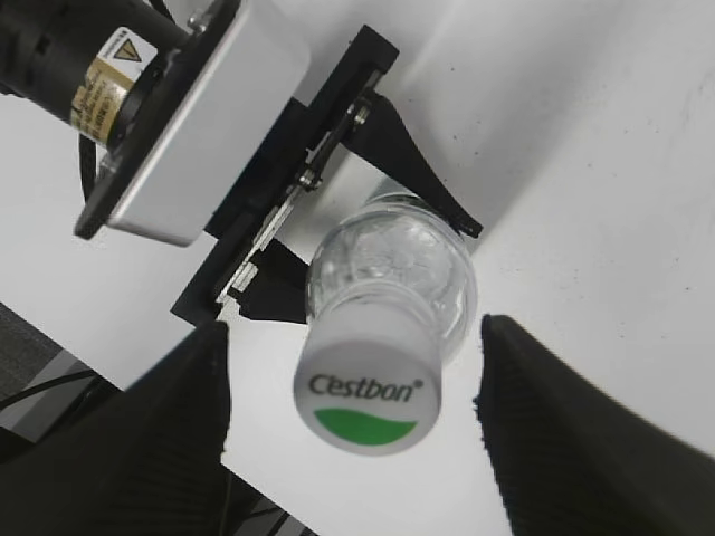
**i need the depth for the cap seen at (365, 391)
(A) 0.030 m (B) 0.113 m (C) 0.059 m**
(B) 0.113 m

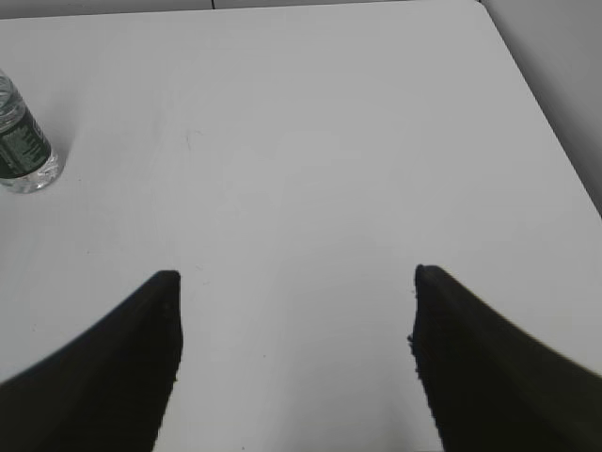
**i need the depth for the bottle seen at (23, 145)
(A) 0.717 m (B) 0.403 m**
(B) 0.403 m

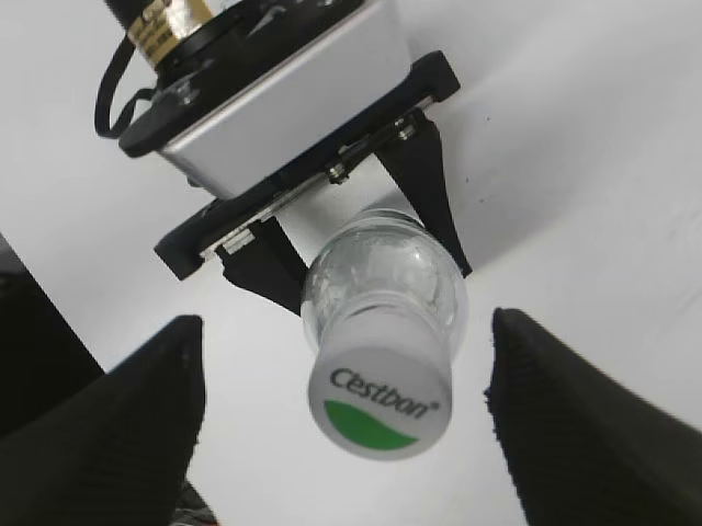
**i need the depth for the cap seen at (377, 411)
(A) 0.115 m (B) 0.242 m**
(A) 0.115 m

